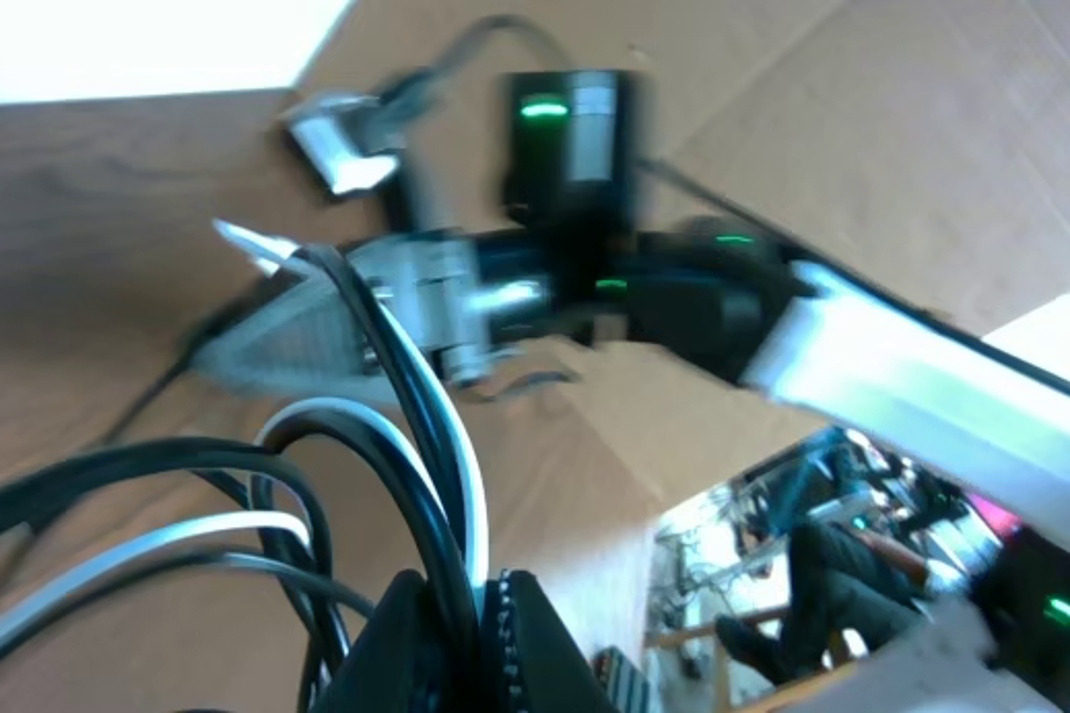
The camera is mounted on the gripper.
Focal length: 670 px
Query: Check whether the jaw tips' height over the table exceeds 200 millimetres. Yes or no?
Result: Yes.
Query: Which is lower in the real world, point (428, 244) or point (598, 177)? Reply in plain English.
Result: It's point (428, 244).
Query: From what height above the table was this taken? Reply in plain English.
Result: It's 406 millimetres up.
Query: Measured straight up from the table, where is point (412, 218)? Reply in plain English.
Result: Its height is 287 millimetres.
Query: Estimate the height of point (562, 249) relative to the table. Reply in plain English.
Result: Its height is 314 millimetres.
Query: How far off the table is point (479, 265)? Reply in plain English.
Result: Its height is 291 millimetres.
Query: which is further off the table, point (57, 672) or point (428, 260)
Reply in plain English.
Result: It's point (428, 260).
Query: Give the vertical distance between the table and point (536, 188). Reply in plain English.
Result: Its height is 326 millimetres.
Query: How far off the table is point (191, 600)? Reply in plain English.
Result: Its height is 0 millimetres.
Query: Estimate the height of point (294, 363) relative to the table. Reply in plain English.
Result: It's 245 millimetres up.
